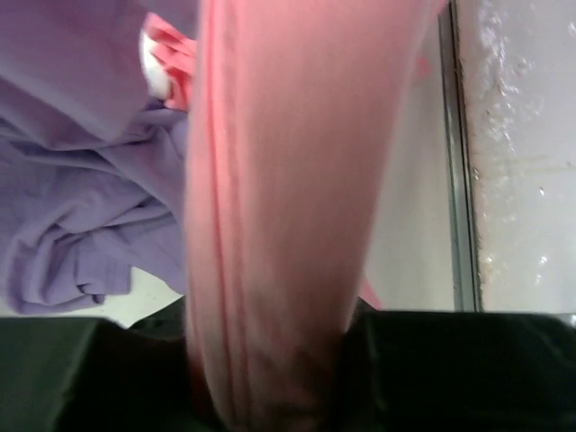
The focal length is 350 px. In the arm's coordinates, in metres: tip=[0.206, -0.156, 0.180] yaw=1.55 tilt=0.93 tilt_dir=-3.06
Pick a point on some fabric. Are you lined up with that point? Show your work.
Fabric: at (292, 251)
Where the gripper would land if lowered vertically: (312, 244)
Gap right in the image: about 0.018 m (measured parallel to the ground, though from here the point appears left of the landing spot)
Gap up in the image: about 0.007 m
Image right, in the arm's axes = (cos(yaw), sin(yaw)) = (cos(1.55), sin(1.55)) = (0.021, 1.000)
Image up, in the arm's axes = (-sin(yaw), cos(yaw)) = (-1.000, 0.021)
Move = gap right * image right + gap up * image up = 0.018 * (0.021, 1.000) + 0.007 * (-1.000, 0.021) = (-0.007, 0.018) m
New position = tip + move = (0.206, -0.156) + (-0.007, 0.018) = (0.199, -0.138) m
Distance to move = sqrt((-0.007)^2 + 0.018^2) = 0.019 m
Lined up (within 0.02 m)? 0.019 < 0.02, so yes
